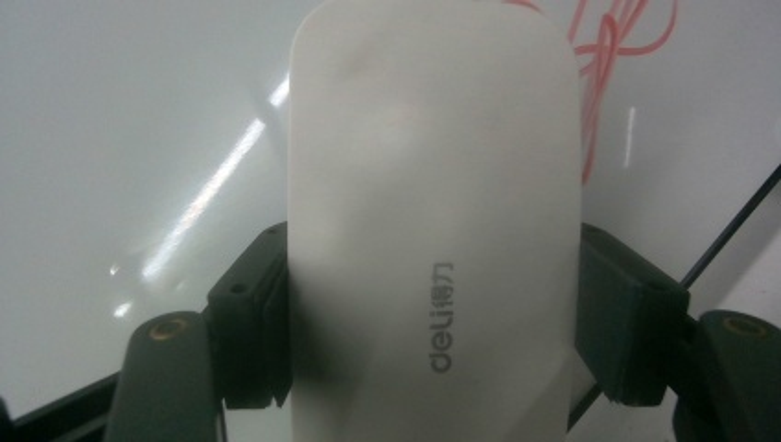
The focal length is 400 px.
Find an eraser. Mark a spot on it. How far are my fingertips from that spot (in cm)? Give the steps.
Where the fingertips would meet: at (424, 247), depth ≈ 11.4 cm
Eraser: at (433, 229), depth ≈ 7.8 cm
Forward = object depth − fingertip depth = 7.8 − 11.4 = -3.6 cm
Right of the fingertips ≈ -0.1 cm
Down from the fingertips ≈ -0.6 cm
Total distance = √(forward² + right² + down²) = √((-3.6)² + (-0.1)² + (-0.6)²) = 3.7 cm
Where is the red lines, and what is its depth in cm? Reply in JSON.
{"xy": [617, 45], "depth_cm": 11.2}
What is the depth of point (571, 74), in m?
0.078
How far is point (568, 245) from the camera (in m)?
0.080
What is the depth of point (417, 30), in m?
0.075
